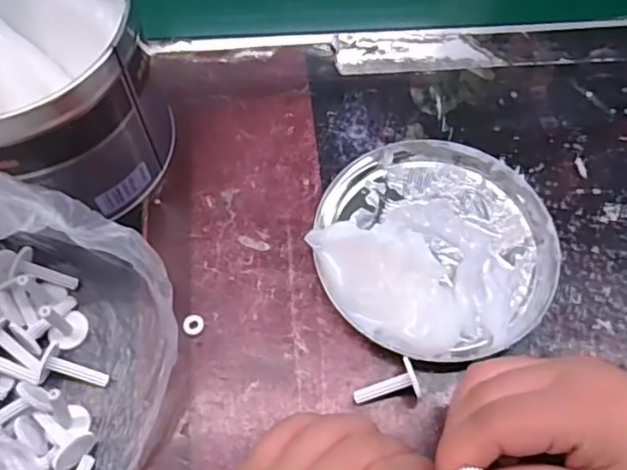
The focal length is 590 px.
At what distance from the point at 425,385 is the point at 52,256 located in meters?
0.210

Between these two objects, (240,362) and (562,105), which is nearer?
(240,362)

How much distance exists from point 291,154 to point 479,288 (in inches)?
5.29

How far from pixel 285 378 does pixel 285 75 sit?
19.8 cm

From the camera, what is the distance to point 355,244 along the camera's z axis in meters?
0.301

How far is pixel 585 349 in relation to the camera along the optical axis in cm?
30.4

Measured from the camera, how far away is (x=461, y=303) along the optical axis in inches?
12.02

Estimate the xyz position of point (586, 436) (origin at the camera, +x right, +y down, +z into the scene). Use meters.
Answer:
(0.094, 0.070, 0.204)

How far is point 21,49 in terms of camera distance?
316 mm

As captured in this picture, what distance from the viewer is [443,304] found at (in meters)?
0.302

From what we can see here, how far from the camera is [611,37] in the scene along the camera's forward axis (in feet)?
1.316

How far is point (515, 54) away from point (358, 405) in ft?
0.846

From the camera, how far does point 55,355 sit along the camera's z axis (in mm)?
289

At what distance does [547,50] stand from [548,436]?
28.3 centimetres

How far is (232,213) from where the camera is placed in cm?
33.7

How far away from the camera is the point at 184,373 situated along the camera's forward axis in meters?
0.299

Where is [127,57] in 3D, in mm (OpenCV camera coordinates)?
(-86, -82, 273)

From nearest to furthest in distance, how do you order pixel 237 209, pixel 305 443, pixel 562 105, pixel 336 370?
pixel 305 443
pixel 336 370
pixel 237 209
pixel 562 105

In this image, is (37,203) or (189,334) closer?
(37,203)

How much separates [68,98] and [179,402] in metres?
0.155

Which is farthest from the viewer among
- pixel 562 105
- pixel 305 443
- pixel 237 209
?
pixel 562 105

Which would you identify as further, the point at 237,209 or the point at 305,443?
the point at 237,209

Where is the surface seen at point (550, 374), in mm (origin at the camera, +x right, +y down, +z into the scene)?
(89, 52, 222)
